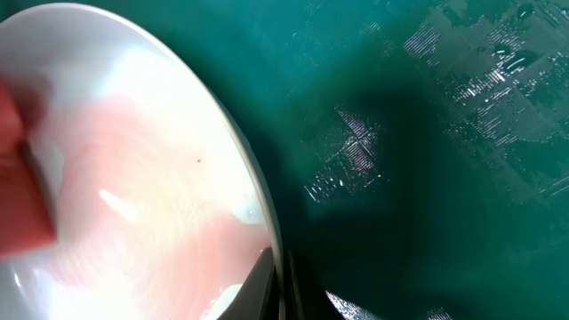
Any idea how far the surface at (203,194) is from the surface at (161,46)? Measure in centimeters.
Straight line: 5.7 cm.
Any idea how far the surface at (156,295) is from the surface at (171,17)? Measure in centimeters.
Straight line: 11.4 cm.
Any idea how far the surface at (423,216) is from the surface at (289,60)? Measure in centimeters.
Straight line: 6.3 cm.
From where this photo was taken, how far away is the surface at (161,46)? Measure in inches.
4.2 in, roughly.
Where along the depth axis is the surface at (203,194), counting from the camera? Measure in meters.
That's 0.109 m.
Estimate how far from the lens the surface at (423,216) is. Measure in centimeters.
Roughly 8.4 cm from the viewpoint.
